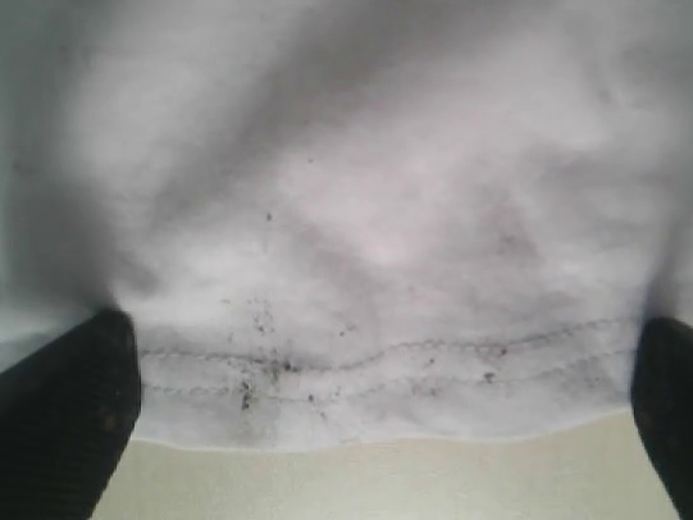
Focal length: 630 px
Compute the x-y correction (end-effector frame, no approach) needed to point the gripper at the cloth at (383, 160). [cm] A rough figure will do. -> left 0cm / up 4cm
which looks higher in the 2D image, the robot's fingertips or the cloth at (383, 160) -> the cloth at (383, 160)
